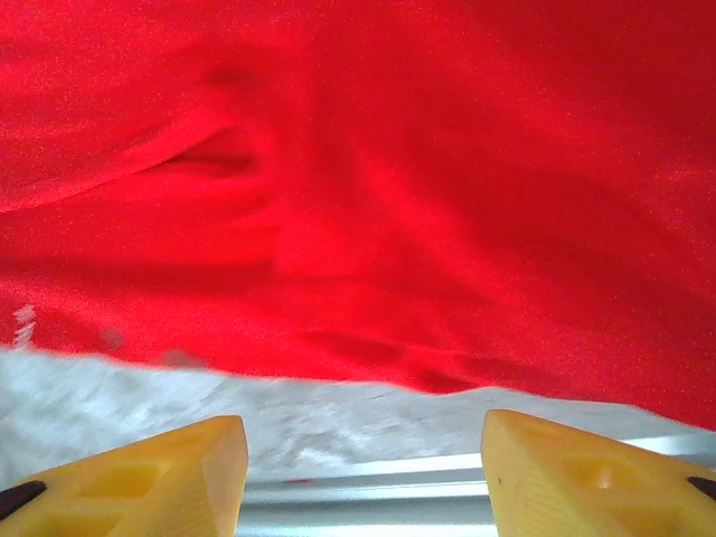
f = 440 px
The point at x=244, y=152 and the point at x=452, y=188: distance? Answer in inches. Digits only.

3.6

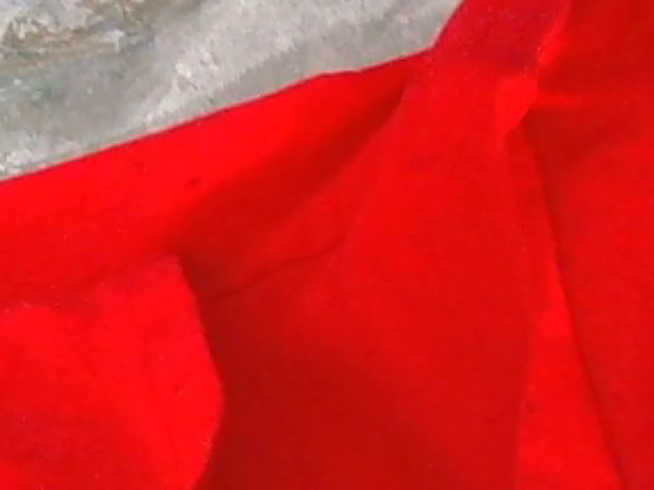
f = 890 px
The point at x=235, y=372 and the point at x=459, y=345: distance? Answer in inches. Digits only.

2.5

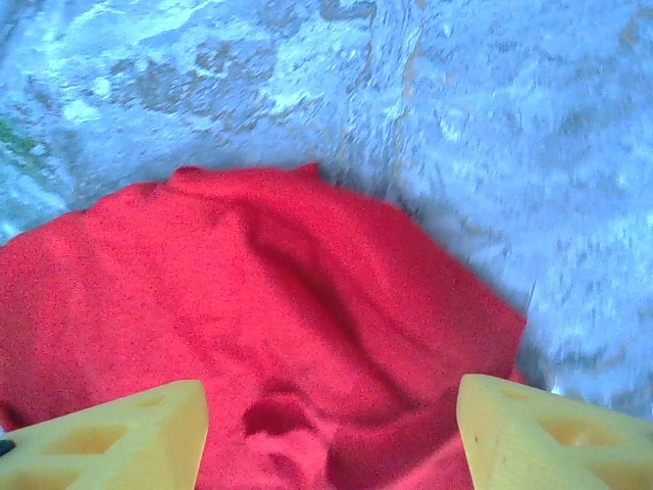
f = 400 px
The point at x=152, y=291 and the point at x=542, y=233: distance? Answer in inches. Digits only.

9.1

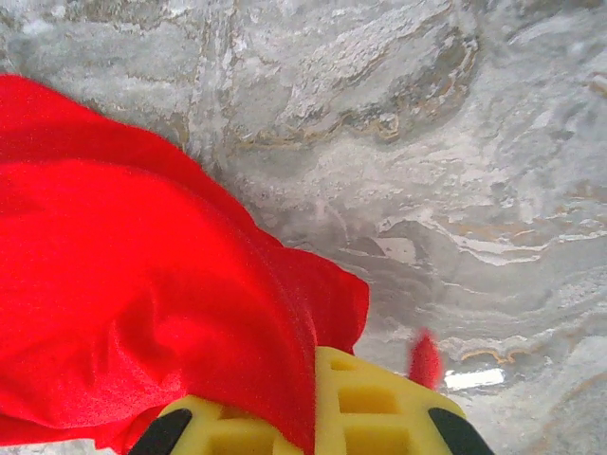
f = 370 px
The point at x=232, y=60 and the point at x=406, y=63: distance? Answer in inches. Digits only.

5.8

